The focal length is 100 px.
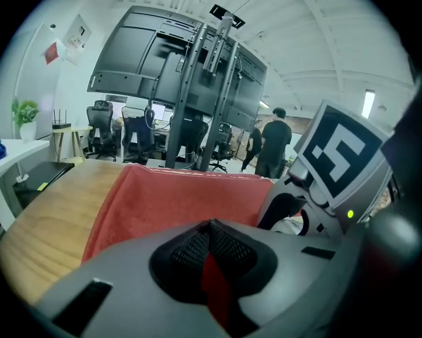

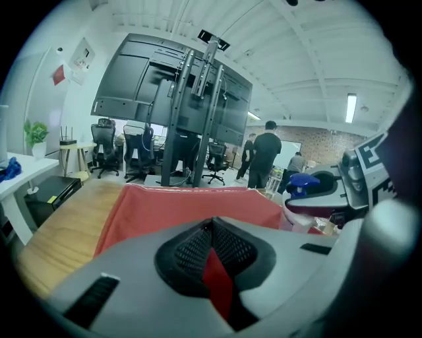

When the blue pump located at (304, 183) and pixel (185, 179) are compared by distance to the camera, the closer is the blue pump located at (304, 183).
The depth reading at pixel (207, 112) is 57.4 cm.
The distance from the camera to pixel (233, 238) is 6.9 cm.
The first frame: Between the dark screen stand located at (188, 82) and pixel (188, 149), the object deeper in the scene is pixel (188, 149).
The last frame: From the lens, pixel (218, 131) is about 74.6 cm away.
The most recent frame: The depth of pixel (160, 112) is 52.3 cm.
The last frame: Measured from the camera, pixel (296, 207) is 12.0 cm away.
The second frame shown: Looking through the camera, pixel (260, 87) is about 226.0 cm away.
